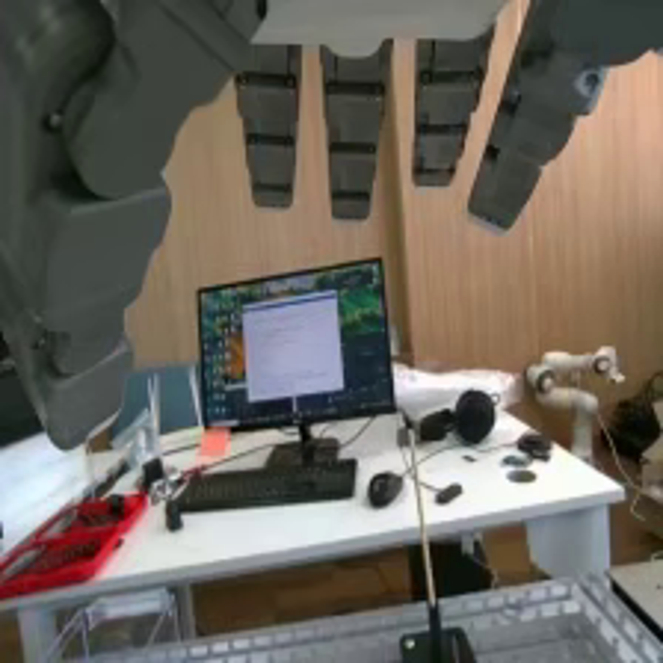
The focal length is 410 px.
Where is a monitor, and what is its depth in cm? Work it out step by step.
Pixel: (303, 347)
Endpoints: (202, 368), (388, 352)
Apparent size = √((388 − 202)² + (368 − 352)²) = 187 px
True size ≈ 51.8 cm
Depth = focal length × true size ÷ apparent size = 410 × 51.8 ÷ 187 = 113.6 cm
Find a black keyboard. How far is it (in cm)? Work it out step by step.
Pixel: (270, 486)
Endpoints: (180, 496), (354, 478)
Apparent size = √((354 − 180)² + (496 − 478)²) = 175 px
True size ≈ 41.6 cm
Depth = focal length × true size ÷ apparent size = 410 × 41.6 ÷ 175 = 97.5 cm
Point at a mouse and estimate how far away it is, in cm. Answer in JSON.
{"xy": [386, 486], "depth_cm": 83.7}
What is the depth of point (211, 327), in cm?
114.4
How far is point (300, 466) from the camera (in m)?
1.030
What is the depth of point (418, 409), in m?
1.149
